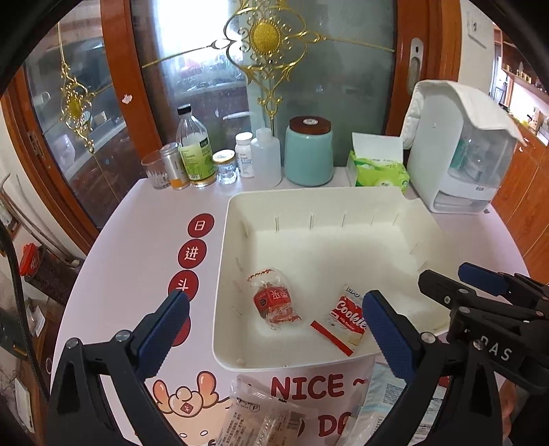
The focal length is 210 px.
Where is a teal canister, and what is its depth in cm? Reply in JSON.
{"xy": [309, 151], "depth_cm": 38.2}
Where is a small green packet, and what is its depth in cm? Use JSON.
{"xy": [363, 171], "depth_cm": 38.3}
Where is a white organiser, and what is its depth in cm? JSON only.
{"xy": [369, 239], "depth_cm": 34.4}
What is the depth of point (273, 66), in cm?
34.5
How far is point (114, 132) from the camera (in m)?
1.053
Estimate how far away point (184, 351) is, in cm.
23.9
